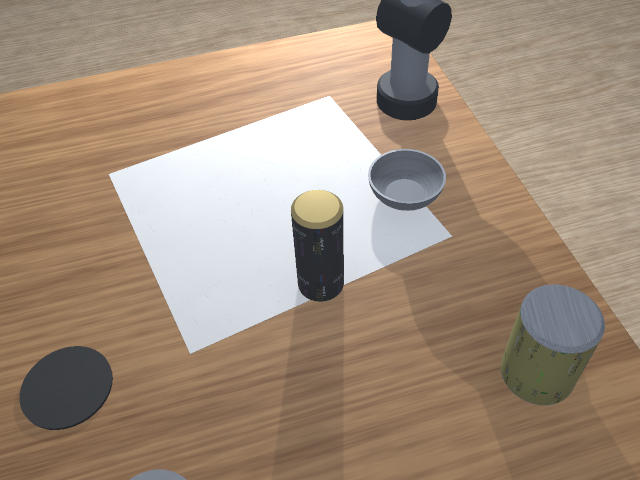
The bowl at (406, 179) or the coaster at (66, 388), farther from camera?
bowl

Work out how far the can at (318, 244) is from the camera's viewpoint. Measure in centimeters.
66.1

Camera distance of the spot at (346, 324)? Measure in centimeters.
72.3

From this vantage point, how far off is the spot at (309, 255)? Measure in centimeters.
67.7

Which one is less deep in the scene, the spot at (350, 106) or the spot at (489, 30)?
spot at (350, 106)

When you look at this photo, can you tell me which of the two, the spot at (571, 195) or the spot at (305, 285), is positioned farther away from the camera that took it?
spot at (571, 195)

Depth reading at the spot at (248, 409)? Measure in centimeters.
66.2

